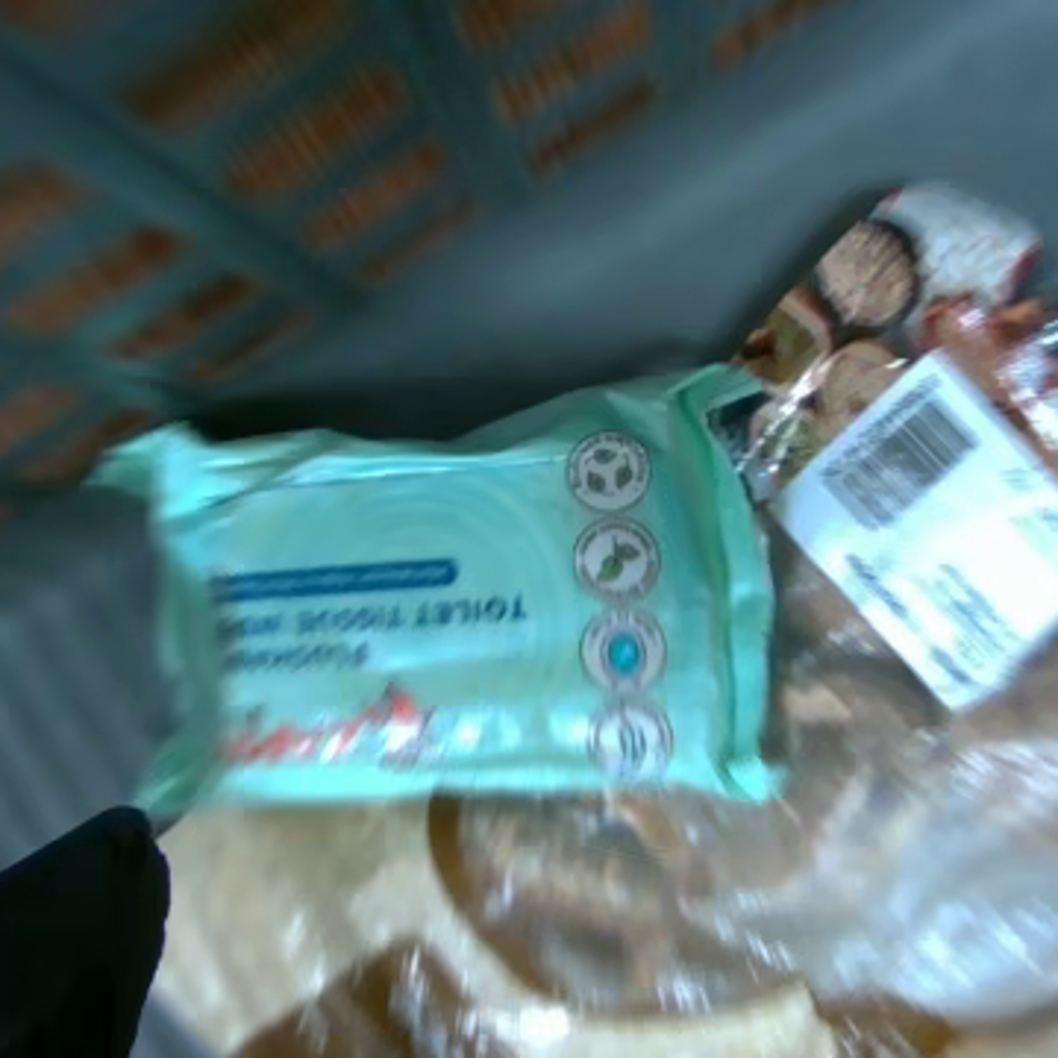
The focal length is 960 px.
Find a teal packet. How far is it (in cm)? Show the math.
Location: (465, 615)
Edges: (425, 446), (455, 788)
Size in the image = √((455 − 425)² + (788 − 446)²) = 343 px
True size ≈ 5.8 cm
Depth = focal length × true size ÷ size in the image = 960 × 5.8 ÷ 343 = 16.2 cm
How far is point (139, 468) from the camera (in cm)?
18.6
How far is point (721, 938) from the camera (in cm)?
17.9
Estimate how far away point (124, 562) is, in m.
0.202
